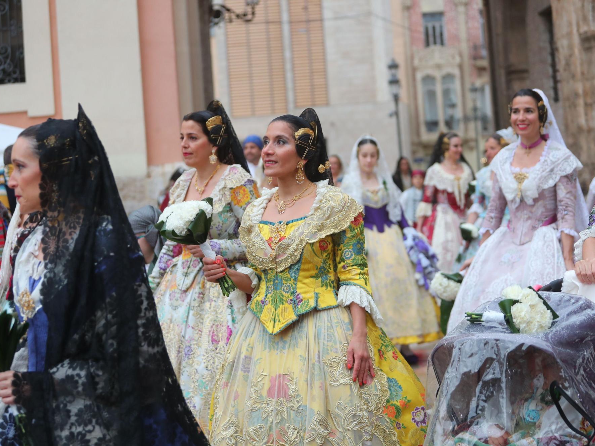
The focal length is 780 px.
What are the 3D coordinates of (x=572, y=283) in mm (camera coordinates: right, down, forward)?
(1254, 278, 3531)

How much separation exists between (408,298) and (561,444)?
5.14 metres

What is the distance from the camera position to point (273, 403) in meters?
3.61

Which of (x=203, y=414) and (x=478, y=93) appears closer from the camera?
(x=203, y=414)

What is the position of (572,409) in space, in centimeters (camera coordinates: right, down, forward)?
(102, 69, 286)

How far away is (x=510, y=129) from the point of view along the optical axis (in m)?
8.26

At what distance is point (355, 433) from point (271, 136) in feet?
4.94

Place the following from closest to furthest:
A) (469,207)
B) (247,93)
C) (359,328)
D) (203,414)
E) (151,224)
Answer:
(359,328) → (203,414) → (151,224) → (469,207) → (247,93)

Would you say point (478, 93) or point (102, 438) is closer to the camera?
point (102, 438)

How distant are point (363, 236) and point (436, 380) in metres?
0.88

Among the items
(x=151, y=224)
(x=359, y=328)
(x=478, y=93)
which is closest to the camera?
(x=359, y=328)

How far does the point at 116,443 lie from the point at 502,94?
15.9 metres

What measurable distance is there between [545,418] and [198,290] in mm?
2714

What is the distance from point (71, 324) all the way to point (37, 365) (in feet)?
0.63

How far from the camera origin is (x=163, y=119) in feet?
33.2

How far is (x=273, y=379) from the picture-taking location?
3.67 m

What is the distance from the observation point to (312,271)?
384cm

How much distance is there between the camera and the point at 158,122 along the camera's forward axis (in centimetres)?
1012

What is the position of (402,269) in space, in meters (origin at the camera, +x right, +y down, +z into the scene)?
(1.08, 0.48, 7.95)

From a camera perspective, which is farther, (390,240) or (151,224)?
(390,240)

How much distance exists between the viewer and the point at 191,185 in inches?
215

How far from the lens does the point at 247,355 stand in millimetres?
3824

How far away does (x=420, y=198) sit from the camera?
11.7 m
